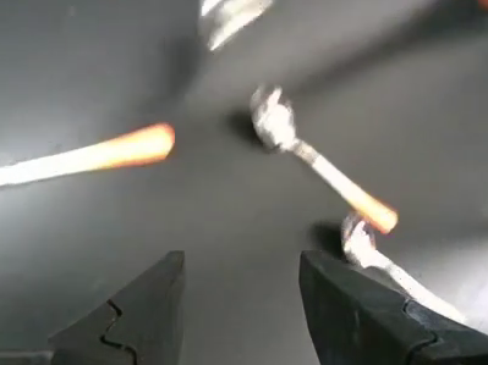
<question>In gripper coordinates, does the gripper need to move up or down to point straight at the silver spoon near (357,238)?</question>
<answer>Down</answer>
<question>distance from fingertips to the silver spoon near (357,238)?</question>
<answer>Around 222 millimeters</answer>
